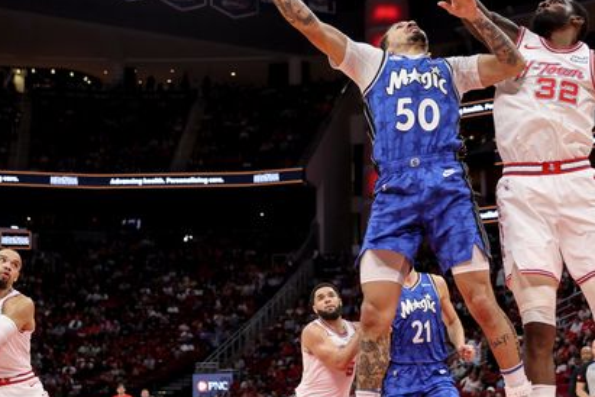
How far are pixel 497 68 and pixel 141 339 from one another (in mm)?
31591

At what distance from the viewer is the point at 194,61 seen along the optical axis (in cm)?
4291

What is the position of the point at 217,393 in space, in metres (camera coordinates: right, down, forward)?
(-2.22, 5.43, 30.63)

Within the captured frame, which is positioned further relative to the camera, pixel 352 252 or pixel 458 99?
pixel 352 252

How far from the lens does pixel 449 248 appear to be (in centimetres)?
550

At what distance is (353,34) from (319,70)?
4.45 m

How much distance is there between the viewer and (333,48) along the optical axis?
18.8 feet

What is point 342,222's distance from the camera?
129ft

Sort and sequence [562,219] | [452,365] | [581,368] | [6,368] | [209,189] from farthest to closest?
[209,189]
[452,365]
[581,368]
[6,368]
[562,219]

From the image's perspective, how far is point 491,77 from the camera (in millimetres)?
5609

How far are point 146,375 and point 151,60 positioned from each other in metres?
13.6

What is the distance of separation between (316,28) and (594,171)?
5.20 feet

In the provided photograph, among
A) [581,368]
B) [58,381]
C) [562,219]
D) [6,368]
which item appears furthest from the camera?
[58,381]

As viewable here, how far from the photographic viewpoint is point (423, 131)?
5601 millimetres

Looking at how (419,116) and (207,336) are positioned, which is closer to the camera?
(419,116)

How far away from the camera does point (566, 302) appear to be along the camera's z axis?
90.0 ft

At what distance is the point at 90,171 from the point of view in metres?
38.9

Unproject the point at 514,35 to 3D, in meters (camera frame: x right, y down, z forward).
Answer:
(1.22, -0.92, 6.18)

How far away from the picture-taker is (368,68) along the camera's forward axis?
5824 millimetres

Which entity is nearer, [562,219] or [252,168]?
[562,219]

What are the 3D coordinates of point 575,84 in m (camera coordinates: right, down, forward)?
(1.42, -0.58, 5.60)

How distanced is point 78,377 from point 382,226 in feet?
97.5

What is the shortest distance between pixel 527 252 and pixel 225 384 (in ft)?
85.0
